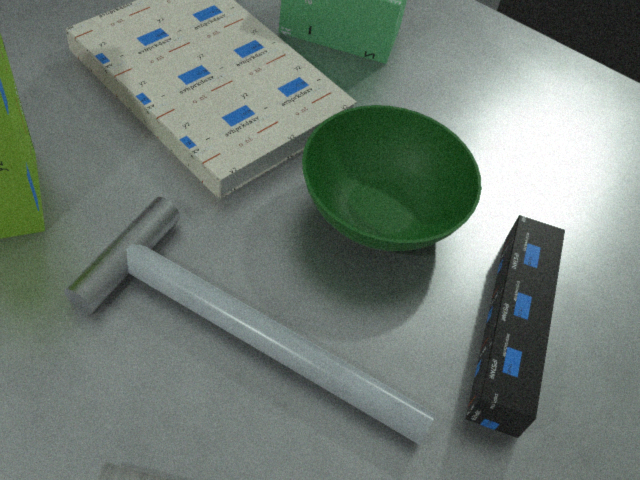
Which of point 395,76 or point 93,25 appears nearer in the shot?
point 93,25

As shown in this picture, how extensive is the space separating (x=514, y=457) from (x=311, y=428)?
0.151 meters

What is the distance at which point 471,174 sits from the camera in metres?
0.624

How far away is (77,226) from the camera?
1.966 feet

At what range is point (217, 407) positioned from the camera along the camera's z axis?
1.711 ft

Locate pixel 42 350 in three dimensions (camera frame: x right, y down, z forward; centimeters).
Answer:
(-20.6, 8.2, 53.1)

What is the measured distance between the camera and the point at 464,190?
0.628 m

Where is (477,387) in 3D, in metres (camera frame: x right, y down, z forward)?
(0.118, 0.110, 0.534)

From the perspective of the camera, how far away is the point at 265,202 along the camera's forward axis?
25.16 inches

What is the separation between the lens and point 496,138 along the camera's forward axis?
724 mm

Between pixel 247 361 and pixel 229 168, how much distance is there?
0.175 m

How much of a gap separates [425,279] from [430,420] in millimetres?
140

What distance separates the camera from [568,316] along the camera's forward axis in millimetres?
607

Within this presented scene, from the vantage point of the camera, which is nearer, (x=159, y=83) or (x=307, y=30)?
(x=159, y=83)

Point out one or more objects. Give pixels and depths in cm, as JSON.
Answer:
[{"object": "hammer", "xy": [237, 319], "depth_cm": 53.9}, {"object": "bowl", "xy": [390, 177], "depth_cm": 66.8}]

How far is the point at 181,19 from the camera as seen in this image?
2.404 ft

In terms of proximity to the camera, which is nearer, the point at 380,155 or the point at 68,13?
the point at 380,155

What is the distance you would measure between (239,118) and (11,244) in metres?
0.225
